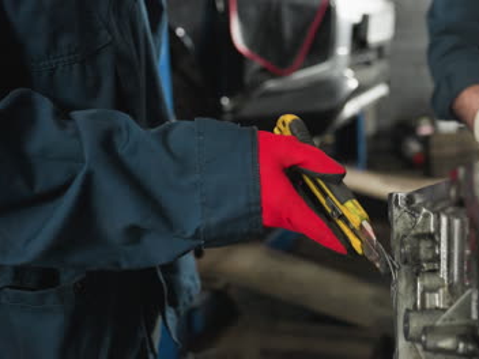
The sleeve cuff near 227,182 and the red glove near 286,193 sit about 61 mm from each other.
